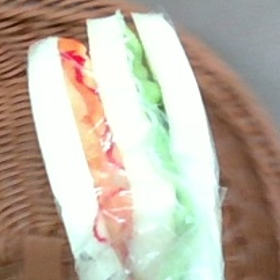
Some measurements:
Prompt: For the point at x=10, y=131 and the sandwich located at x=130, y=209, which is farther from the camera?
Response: The point at x=10, y=131

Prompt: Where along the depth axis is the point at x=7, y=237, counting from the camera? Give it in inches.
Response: Roughly 12.4 in

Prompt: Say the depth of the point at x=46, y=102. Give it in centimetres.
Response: Roughly 14.2 cm

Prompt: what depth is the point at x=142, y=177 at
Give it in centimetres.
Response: Roughly 13.0 cm

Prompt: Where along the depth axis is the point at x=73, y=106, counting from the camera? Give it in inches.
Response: Roughly 5.5 in

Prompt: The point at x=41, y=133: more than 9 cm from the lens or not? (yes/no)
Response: Yes

